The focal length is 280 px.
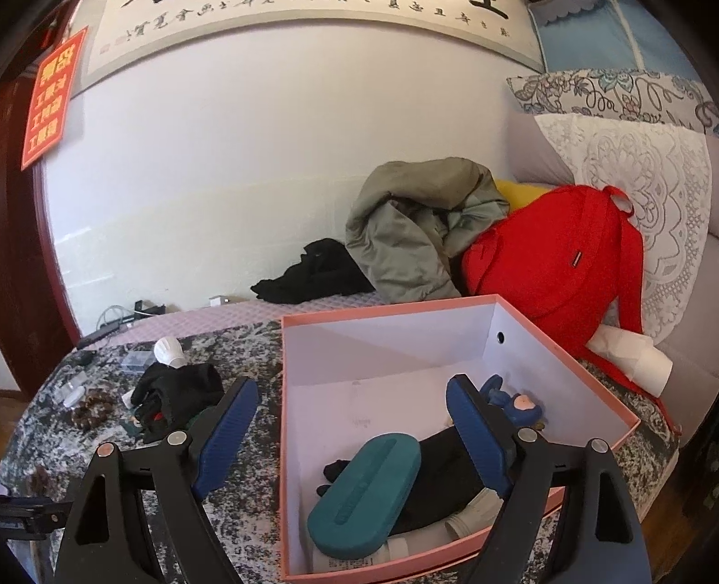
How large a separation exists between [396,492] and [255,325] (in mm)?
493

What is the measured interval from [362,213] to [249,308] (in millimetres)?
388

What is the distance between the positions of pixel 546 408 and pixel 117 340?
0.94 m

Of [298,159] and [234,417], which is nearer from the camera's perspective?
[234,417]

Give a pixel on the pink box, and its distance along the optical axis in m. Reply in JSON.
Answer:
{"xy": [449, 308], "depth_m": 0.415}

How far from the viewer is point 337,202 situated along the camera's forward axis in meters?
0.79

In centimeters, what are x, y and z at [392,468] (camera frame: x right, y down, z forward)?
(3.3, 17.1, 23.2)

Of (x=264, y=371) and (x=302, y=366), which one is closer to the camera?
(x=302, y=366)

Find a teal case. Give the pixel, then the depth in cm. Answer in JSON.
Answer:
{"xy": [365, 492], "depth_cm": 20.2}

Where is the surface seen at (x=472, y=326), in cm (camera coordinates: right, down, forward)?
(19.0, 5.6, 44.0)

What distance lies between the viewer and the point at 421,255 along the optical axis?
0.49 meters

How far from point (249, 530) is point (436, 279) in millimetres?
470

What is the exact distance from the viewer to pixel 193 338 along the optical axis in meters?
0.55

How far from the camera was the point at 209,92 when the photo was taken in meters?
0.56

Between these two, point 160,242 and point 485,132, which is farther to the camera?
point 485,132

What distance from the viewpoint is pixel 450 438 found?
0.29m

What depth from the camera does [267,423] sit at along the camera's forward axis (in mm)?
347

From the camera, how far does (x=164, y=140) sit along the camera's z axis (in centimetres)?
58.0

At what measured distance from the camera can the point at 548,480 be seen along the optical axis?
48 millimetres
